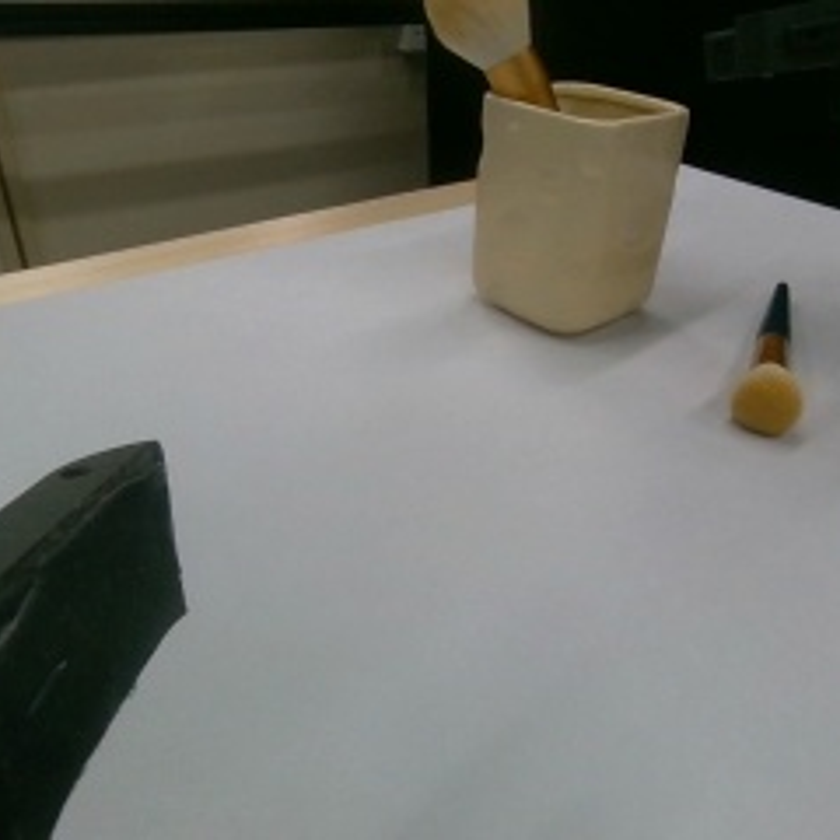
Seen through the front of a slide of this image, which side holds the cream square cup, right or left? -> Right.
If every pixel's y were replaced by height minus y, which side would the cream square cup land on, left or right? -> Right.
